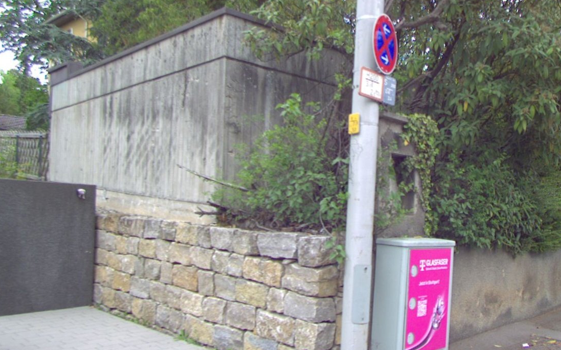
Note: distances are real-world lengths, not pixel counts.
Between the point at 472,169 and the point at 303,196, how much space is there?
175cm

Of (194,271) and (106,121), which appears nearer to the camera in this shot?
(194,271)

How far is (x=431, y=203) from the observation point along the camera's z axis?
4952 mm

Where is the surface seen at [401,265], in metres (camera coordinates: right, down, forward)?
(0.98, 0.71, 4.01)

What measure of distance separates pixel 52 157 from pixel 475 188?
25.8ft

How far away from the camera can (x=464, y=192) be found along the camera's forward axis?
5.15 metres

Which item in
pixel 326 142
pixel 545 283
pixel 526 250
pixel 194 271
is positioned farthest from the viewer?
pixel 545 283

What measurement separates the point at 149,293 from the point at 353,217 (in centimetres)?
329

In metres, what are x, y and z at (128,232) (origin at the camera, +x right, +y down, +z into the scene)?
(-1.95, 0.71, 6.64)

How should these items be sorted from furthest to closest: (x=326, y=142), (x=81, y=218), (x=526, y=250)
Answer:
(x=81, y=218) > (x=526, y=250) > (x=326, y=142)

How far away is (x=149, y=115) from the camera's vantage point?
23.4 feet

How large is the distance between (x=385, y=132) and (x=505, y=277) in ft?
8.88

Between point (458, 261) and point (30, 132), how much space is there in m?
9.02

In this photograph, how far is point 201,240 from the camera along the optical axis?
536 centimetres

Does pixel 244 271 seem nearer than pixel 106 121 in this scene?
Yes

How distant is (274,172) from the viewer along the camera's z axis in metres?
4.80

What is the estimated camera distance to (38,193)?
6718 mm

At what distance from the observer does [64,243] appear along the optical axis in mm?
6898

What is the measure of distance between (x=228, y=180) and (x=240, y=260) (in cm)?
88

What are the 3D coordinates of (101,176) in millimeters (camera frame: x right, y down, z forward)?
(-2801, 38, 8193)

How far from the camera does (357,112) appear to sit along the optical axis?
379 centimetres

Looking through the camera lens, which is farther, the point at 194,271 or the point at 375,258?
the point at 194,271

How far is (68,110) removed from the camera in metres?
9.34
